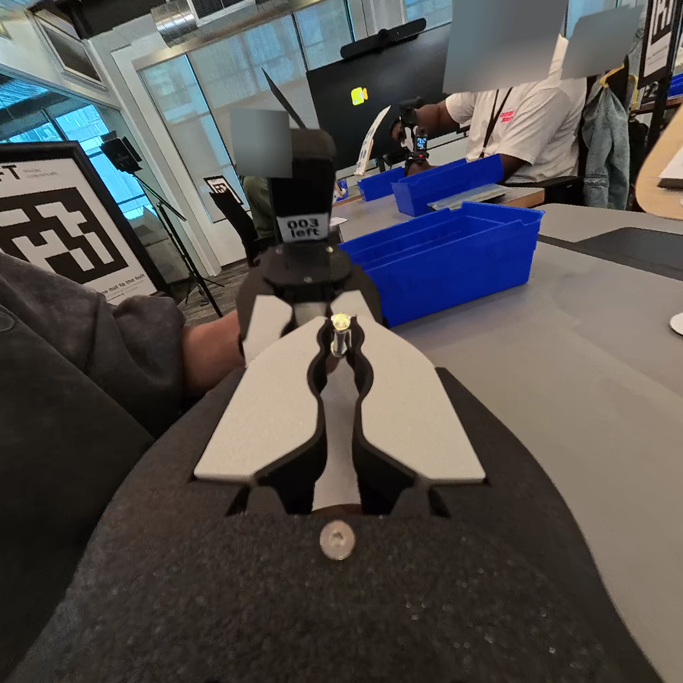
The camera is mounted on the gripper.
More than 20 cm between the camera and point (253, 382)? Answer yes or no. No
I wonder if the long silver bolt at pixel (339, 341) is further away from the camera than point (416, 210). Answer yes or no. No
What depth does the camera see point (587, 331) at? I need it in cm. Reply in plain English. Point (587, 331) sits 32.2 cm from the camera.
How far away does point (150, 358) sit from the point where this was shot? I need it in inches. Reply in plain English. Looking through the camera, point (150, 358) is about 14.5 in away.
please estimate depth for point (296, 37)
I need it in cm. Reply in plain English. Seen from the camera, point (296, 37) lies at a depth of 381.9 cm.
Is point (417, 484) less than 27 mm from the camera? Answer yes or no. No
